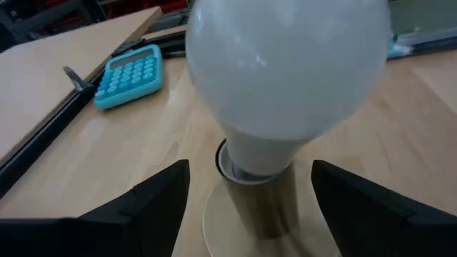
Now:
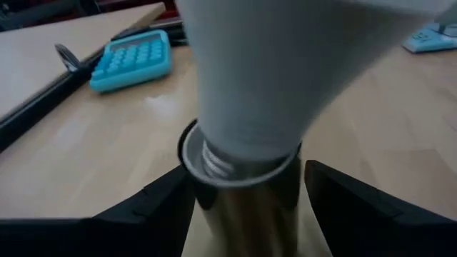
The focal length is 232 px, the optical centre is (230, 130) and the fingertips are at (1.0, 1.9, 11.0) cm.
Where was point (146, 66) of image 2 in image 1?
[140, 84]
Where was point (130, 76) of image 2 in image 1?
[127, 94]
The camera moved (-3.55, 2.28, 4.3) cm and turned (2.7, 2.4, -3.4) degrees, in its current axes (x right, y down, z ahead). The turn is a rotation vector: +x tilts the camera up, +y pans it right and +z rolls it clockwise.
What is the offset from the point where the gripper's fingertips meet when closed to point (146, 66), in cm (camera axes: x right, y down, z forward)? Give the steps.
In image 1: (140, 84)
Lens distortion: small
Without the rotation = (140, 84) rotated by (-2.7, -2.4, 3.4) degrees = (132, 89)
Shift in y = 89 - 66 = 23 px
Pixels from centre = 89 - 130 = -41 px
Depth = (focal length · move down - pixels from centre · move ahead) / shift = (232 · 2.28 - (-41) · 4.3) / 23 = (528.96 - (-176.3)) / 23 = 705.26 / 23 = 30.7 cm
Right of the camera ≈ -11.2 cm
Down from the camera ≈ -8.6 cm
Offset = (right, down, depth) - fingertips = (-11.2, -8.6, 30.7) - (1.0, 1.9, 11.0) = (-12.2, -10.5, 19.7) cm
Between the fingers? no
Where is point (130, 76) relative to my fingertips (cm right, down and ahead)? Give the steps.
In image 1: (127, 94)
Lens distortion: small
Without the rotation = (127, 94) rotated by (-2.7, -2.4, 3.4) degrees = (118, 98)
Shift in y = 98 - 76 = 22 px
Pixels from centre = 98 - 130 = -32 px
Depth = (focal length · move down - pixels from centre · move ahead) / shift = (232 · 2.28 - (-32) · 4.3) / 22 = (528.96 - (-137.6)) / 22 = 666.56 / 22 = 30.3 cm
Right of the camera ≈ -13.2 cm
Down from the camera ≈ -7.2 cm
Offset = (right, down, depth) - fingertips = (-13.2, -7.2, 30.3) - (1.0, 1.9, 11.0) = (-14.2, -9.1, 19.3) cm
Between the fingers? no
